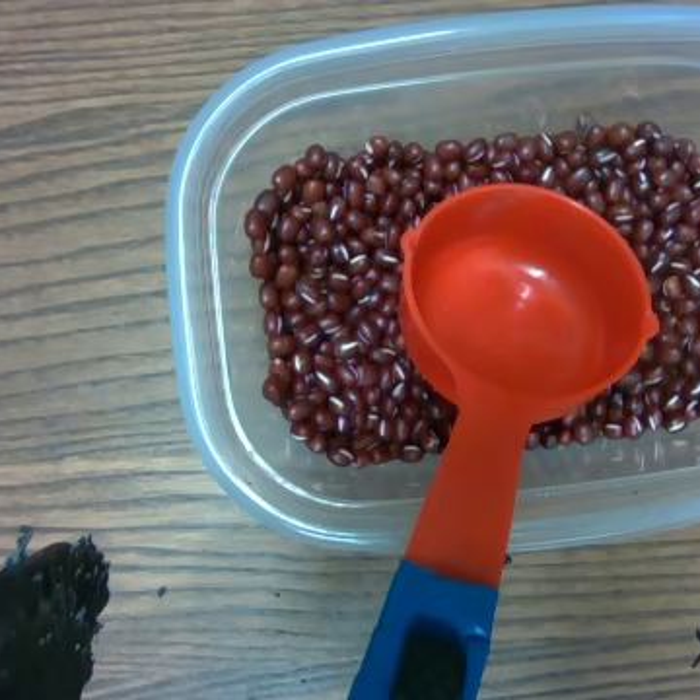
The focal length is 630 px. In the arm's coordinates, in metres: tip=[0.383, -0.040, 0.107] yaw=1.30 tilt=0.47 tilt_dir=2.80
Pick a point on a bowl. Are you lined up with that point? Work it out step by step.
Bowl: at (699, 69)
Spot straight below the gripper: (408, 523)
Offset right in the image: about 0.069 m
Offset up in the image: about 0.104 m
Image right, in the arm's axes = (cos(yaw), sin(yaw)) = (cos(1.30), sin(1.30)) = (0.267, 0.964)
Image up, in the arm's axes = (-sin(yaw), cos(yaw)) = (-0.964, 0.267)
Move = offset right * image right + offset up * image up = 0.069 * (0.267, 0.964) + 0.104 * (-0.964, 0.267) = (-0.082, 0.094) m
Goal = tip + move = (0.383, -0.040) + (-0.082, 0.094) = (0.301, 0.054) m
Length of the move = sqrt((-0.082)^2 + 0.094^2) = 0.125 m
Lined up (within 0.02 m)? 0.125 >= 0.02, so no
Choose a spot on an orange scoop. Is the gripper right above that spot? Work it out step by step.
Orange scoop: at (529, 321)
Spot straight below the gripper: (408, 523)
Offset right in the image: about 0.034 m
Offset up in the image: about 0.046 m
Image right, in the arm's axes = (cos(yaw), sin(yaw)) = (cos(1.30), sin(1.30)) = (0.267, 0.964)
Image up, in the arm's axes = (-sin(yaw), cos(yaw)) = (-0.964, 0.267)
Move = offset right * image right + offset up * image up = 0.034 * (0.267, 0.964) + 0.046 * (-0.964, 0.267) = (-0.035, 0.045) m
Goal = tip + move = (0.383, -0.040) + (-0.035, 0.045) = (0.348, 0.005) m
Length of the move = sqrt((-0.035)^2 + 0.045^2) = 0.057 m
Lined up (within 0.02 m)? 0.057 >= 0.02, so no
